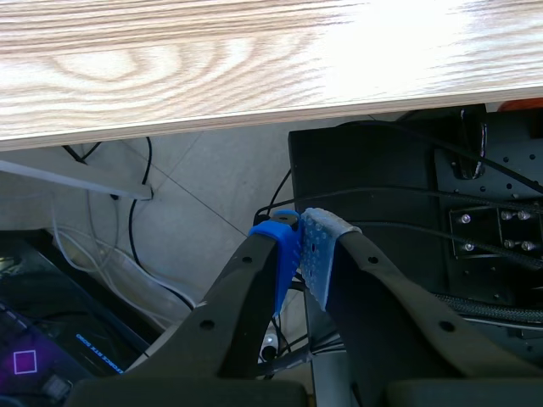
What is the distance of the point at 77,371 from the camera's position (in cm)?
61.4

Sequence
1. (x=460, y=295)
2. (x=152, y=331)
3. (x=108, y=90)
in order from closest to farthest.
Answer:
(x=108, y=90) → (x=460, y=295) → (x=152, y=331)

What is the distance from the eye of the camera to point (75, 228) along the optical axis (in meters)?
0.86

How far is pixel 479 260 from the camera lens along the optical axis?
1.195 ft

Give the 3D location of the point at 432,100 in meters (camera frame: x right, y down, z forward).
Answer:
(0.072, -0.050, 0.151)

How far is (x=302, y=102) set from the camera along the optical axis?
14.6 cm

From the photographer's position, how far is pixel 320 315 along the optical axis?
1.219 ft

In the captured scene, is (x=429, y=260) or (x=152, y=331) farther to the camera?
(x=152, y=331)

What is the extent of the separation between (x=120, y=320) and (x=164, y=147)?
0.44m

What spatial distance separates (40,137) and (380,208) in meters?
0.32

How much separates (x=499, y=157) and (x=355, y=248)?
36.8 cm

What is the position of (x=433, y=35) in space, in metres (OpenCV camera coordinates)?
(0.072, -0.078, 0.148)

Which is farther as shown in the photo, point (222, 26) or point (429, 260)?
point (429, 260)

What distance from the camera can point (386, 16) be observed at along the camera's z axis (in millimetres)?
148

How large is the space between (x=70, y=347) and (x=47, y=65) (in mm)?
654

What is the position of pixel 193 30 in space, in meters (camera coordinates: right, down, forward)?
(-0.036, -0.080, 0.146)

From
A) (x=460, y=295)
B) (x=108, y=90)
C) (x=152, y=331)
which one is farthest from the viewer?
(x=152, y=331)

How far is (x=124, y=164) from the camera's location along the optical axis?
34.32 inches

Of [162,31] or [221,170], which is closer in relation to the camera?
[162,31]

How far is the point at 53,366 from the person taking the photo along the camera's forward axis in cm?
61.3

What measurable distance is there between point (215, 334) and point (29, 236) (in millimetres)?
924

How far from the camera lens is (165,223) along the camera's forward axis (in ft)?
2.84

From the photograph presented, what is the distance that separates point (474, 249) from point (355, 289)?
332 mm
